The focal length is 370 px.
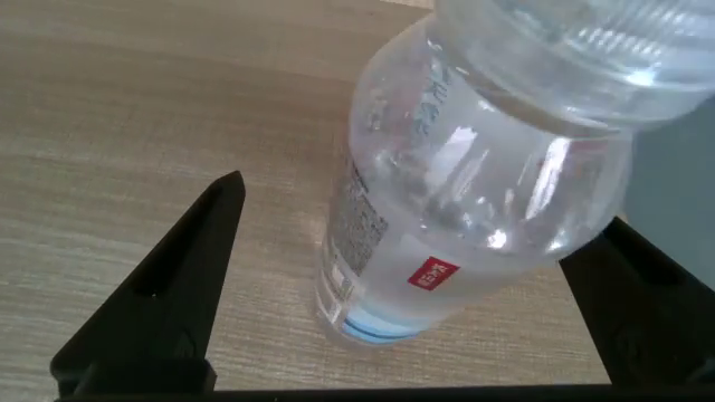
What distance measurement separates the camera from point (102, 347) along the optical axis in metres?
0.064

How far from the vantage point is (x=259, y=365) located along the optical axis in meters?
0.191

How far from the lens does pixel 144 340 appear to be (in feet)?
0.221

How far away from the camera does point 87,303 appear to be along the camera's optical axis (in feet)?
0.655

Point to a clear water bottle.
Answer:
[448, 212]

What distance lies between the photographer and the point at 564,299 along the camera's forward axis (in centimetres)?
22.4

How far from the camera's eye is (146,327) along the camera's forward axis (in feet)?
0.230

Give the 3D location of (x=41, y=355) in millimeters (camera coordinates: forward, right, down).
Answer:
(185, -161, 82)

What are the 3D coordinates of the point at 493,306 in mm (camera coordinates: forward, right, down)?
(217, 83, 66)

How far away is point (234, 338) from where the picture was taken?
19.6 cm

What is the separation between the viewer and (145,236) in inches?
8.71
